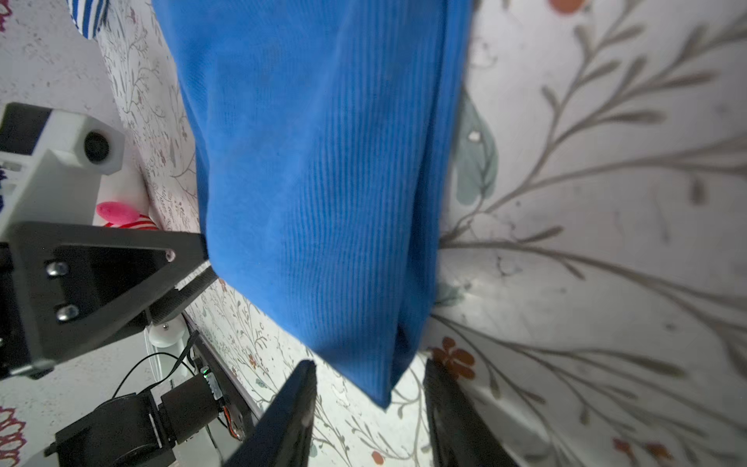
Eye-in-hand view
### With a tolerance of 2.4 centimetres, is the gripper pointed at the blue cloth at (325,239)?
Nope.

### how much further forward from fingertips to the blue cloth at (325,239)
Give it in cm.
0.6 centimetres.

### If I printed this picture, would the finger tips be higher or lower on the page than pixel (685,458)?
Higher.

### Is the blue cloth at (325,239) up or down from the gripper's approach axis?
Up.

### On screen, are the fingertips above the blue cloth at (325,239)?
Nope.

